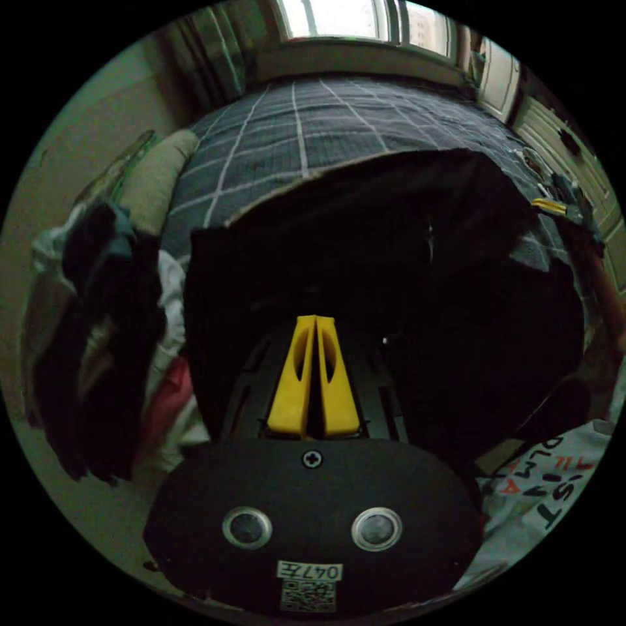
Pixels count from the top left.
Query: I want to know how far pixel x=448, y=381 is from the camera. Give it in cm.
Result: About 25 cm from the camera.
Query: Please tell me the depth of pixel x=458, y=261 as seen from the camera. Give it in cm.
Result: It's about 26 cm away.
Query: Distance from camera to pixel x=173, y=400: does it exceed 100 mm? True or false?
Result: True
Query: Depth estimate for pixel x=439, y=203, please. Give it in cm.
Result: Around 32 cm.
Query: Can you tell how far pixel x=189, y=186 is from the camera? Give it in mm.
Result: Somewhere near 420 mm.
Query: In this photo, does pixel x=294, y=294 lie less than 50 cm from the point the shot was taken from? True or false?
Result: True
